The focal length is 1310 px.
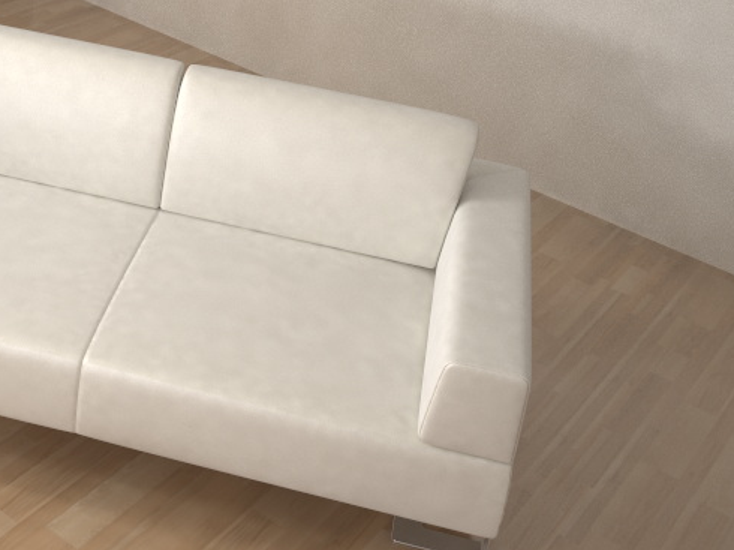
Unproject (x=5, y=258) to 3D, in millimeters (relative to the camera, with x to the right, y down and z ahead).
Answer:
(-815, -28, 2983)

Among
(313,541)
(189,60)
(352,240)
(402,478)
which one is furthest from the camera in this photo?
(189,60)

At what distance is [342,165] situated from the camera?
3.18m

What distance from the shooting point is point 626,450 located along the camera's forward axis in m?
3.50

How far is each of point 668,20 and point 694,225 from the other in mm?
657

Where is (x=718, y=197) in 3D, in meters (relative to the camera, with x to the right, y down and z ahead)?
(1.07, -0.25, 4.23)

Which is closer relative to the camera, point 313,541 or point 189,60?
point 313,541

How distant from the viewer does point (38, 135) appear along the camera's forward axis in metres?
3.22

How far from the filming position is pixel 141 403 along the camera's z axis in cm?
280

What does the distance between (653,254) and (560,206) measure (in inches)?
13.4

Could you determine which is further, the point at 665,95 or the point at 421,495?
the point at 665,95

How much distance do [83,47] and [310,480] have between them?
46.0 inches

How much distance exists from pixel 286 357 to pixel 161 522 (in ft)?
1.51

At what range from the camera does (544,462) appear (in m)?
3.40

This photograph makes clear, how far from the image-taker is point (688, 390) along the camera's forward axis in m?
3.75

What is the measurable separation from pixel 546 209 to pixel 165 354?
1.96 metres

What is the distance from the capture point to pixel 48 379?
281cm

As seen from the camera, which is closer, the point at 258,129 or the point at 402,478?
the point at 402,478

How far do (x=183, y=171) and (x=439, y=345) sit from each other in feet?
2.72

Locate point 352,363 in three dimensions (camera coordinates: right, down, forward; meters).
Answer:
(-0.03, 0.18, 2.91)

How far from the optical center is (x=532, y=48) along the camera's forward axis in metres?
4.34

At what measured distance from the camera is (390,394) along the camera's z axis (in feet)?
9.36

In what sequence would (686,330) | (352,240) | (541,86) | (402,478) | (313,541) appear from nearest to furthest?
(402,478) → (313,541) → (352,240) → (686,330) → (541,86)
